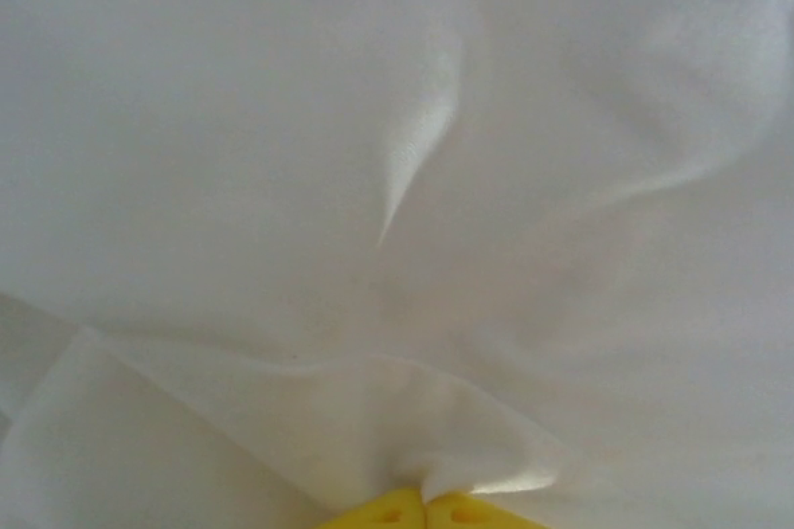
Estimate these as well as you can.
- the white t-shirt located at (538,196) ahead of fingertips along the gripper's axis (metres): 0.027
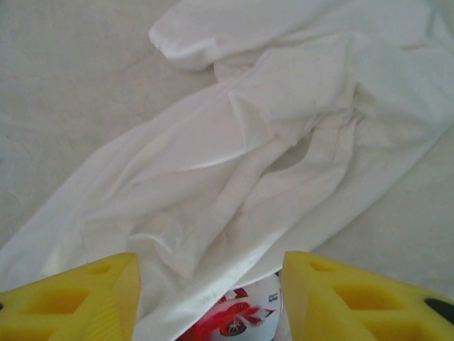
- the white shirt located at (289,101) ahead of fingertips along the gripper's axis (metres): 0.174
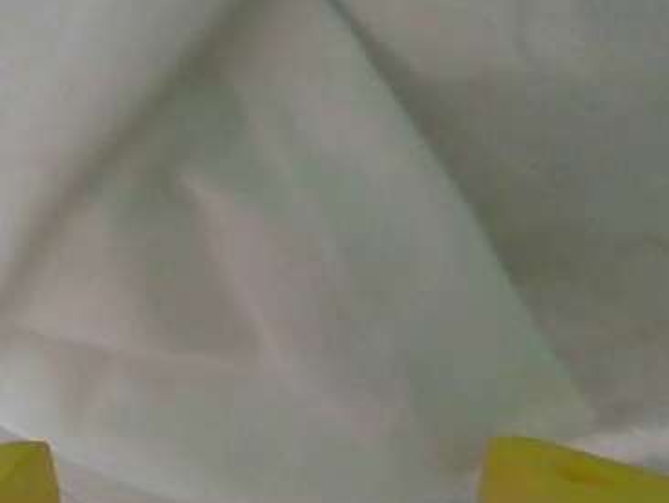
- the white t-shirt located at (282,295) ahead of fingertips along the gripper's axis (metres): 0.041
